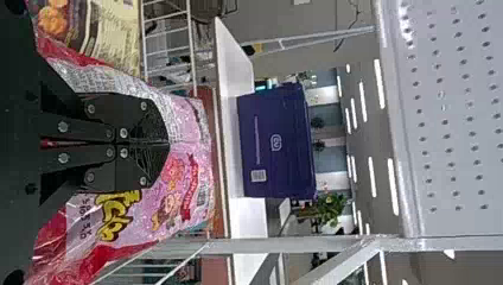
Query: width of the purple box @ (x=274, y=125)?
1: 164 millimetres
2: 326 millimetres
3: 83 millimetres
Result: 2
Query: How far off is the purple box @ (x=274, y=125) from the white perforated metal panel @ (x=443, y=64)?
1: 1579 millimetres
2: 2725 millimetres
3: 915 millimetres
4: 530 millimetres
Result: 3
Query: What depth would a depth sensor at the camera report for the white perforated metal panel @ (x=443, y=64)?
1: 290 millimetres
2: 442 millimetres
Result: 1
